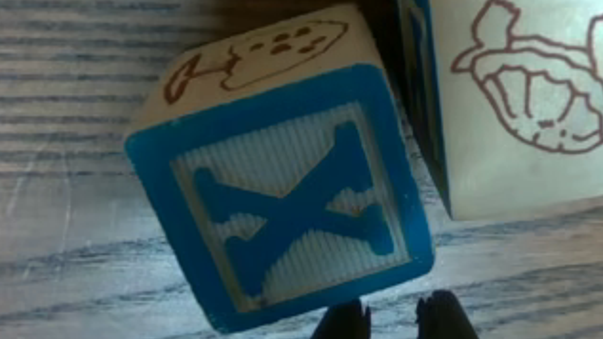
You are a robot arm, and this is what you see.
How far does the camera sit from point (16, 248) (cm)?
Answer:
It's roughly 11.1 centimetres from the lens.
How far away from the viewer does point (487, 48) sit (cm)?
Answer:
It's 6.5 centimetres away.
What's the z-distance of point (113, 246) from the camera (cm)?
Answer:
Roughly 11.1 centimetres from the viewpoint.
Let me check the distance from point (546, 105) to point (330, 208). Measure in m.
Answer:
0.028 metres
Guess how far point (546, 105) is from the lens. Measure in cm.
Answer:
It's roughly 6.7 centimetres from the lens.
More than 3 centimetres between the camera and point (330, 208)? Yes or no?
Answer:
yes
